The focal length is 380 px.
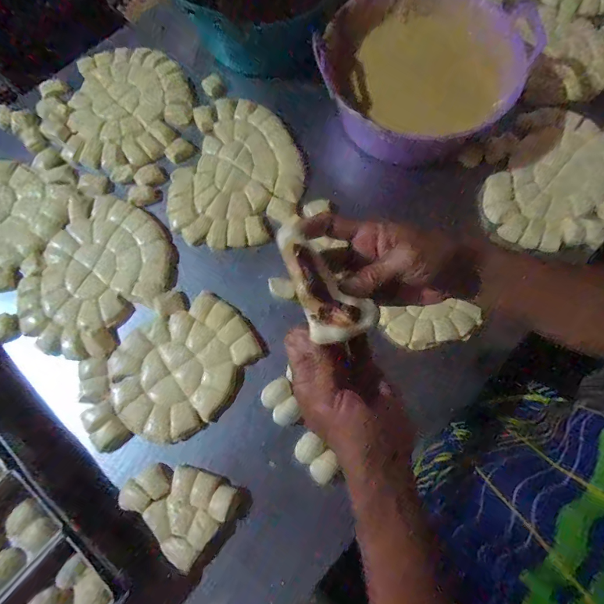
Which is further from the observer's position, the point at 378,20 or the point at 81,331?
the point at 378,20

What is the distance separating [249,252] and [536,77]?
55.8 centimetres

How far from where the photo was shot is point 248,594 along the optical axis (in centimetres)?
45.6

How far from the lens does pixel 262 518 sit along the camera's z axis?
1.564 feet

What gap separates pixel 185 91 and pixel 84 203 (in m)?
0.260

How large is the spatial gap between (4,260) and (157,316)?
25.9cm

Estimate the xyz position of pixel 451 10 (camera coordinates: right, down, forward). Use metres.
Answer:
(0.223, -0.434, 0.559)

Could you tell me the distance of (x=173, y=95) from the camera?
0.643 m

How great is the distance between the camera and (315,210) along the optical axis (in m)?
0.588

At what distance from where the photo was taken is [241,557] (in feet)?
1.526

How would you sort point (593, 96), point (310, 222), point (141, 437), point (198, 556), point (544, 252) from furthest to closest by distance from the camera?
point (593, 96), point (544, 252), point (141, 437), point (198, 556), point (310, 222)

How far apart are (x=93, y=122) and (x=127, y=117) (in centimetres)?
5.8

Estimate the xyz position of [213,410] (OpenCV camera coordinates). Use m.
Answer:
(-0.120, 0.148, 0.512)

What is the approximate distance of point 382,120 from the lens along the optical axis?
68.3cm

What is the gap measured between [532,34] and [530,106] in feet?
0.362

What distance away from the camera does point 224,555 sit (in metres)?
0.466

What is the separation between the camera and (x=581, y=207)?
0.584 meters

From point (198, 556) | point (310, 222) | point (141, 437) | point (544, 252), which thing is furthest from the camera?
point (544, 252)

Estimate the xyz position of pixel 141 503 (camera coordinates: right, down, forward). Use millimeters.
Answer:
(-201, 252, 469)

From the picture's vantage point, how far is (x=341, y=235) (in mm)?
319

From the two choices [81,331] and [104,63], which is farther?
[104,63]

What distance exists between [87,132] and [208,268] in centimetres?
32.0

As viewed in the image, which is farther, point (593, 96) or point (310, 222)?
point (593, 96)
